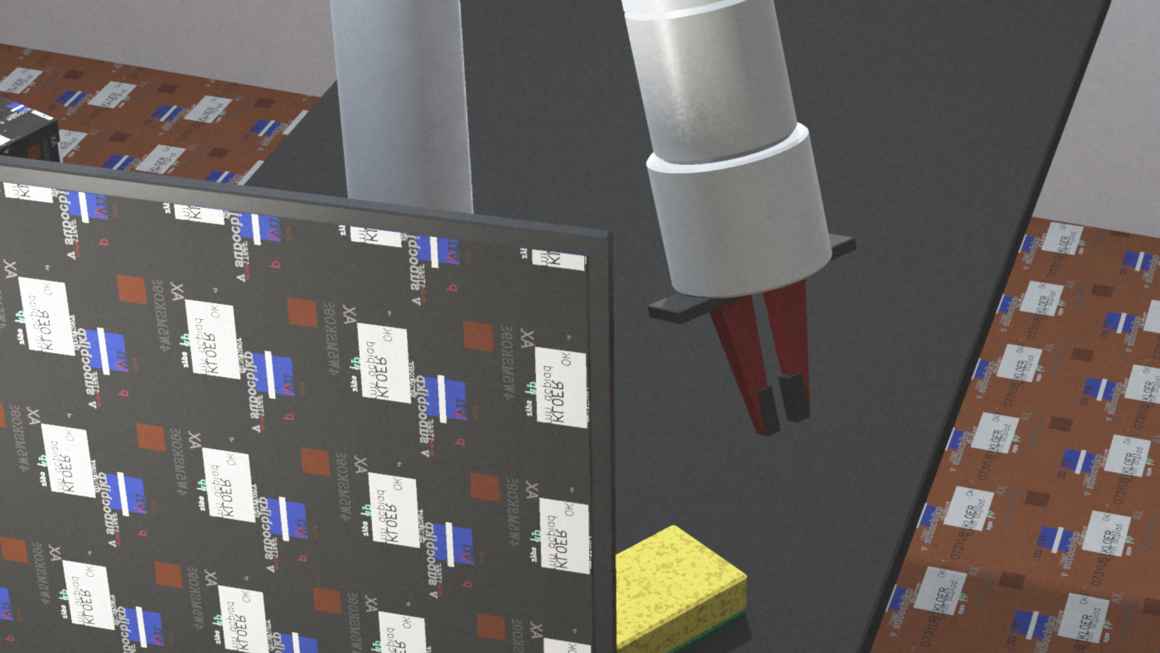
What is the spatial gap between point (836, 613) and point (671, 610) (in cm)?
11.5

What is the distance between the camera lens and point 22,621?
1.264m

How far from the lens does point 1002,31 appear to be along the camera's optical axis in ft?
7.502

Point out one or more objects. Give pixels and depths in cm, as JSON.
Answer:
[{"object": "sponge", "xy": [674, 594], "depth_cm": 158.2}]

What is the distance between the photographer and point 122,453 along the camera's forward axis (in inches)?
46.82

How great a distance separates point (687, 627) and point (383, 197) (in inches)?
14.73

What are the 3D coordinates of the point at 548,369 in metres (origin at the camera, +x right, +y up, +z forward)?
(-0.013, -0.018, 1.100)

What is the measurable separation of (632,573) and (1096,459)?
6.109 ft

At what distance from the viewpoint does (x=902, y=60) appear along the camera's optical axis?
224.3 cm

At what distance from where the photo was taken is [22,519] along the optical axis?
1.228 metres

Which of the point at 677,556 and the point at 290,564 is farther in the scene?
the point at 677,556

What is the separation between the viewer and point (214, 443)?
1.171 meters

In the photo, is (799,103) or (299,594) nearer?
(299,594)

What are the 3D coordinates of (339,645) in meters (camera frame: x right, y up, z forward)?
(-0.113, -0.149, 1.218)

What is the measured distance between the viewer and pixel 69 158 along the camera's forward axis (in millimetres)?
4062

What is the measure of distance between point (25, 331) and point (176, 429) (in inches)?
3.17

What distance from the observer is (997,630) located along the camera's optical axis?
3.067 meters

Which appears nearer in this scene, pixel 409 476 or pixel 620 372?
pixel 409 476
